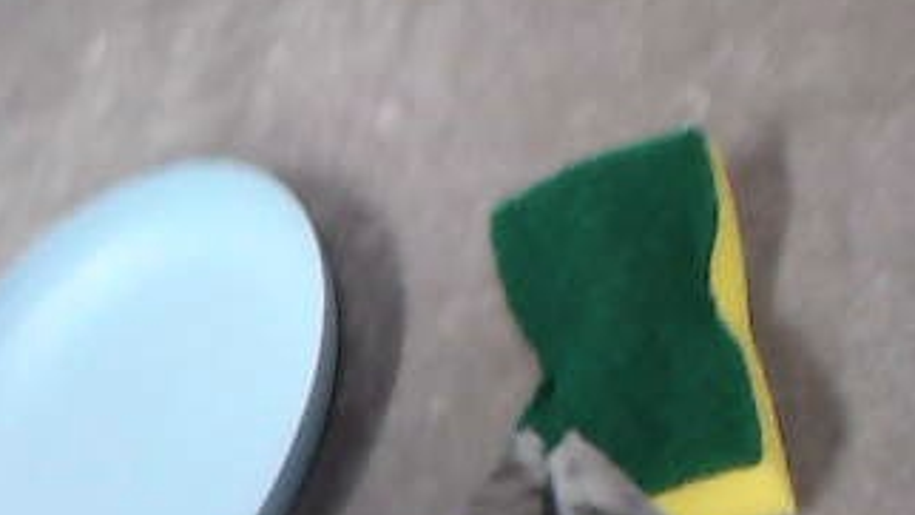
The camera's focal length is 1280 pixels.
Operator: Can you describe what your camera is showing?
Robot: A light blue plate lies on the left and a green and yellow sponge is at the gripper's tips on the right, over a greyish-brown surface.
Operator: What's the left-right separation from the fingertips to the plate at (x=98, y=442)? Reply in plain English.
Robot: Should be 15.3 cm left.
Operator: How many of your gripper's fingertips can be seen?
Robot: Two fingertips
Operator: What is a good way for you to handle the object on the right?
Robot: Pinch the soft sponge firmly enough that it doesn't slip, but avoid crushing or tearing it.
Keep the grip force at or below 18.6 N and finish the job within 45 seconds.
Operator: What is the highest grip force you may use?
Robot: The highest grip force allowed is 18.6 N.
